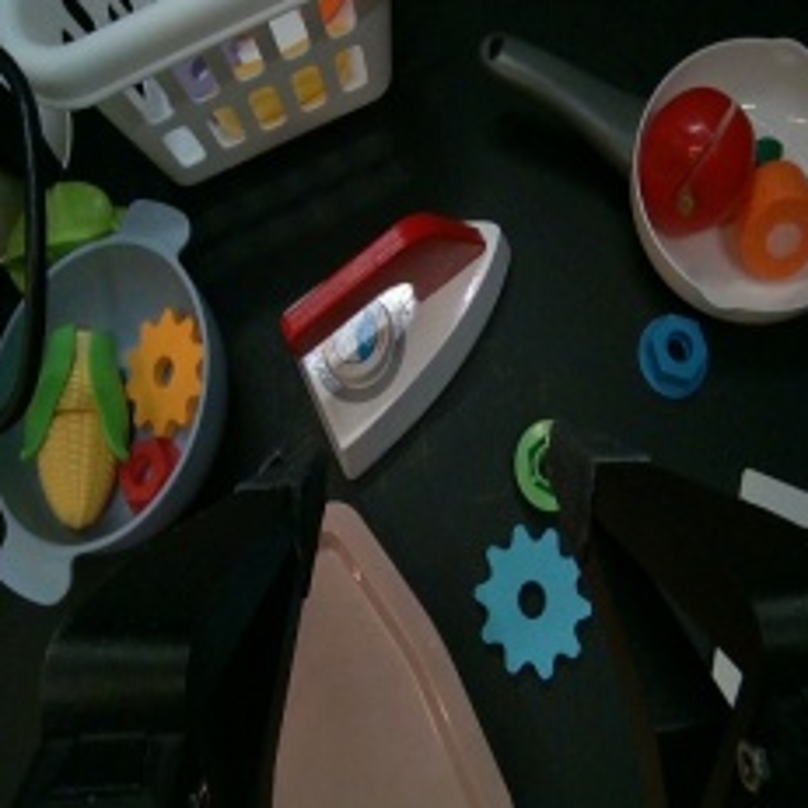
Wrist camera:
<question>Can you estimate how far the bowl near (x=117, y=285) is from the toy iron near (x=386, y=334)?</question>
<answer>148mm</answer>
<question>For the toy iron near (x=386, y=334), is its width over 100mm?</question>
<answer>no</answer>
<question>which of the blue gear and the bowl near (x=117, y=285) does the camera see from farther away</question>
<answer>the bowl</answer>
<question>How far from the camera would you say the toy iron near (x=386, y=334) is?</question>
<answer>263mm</answer>
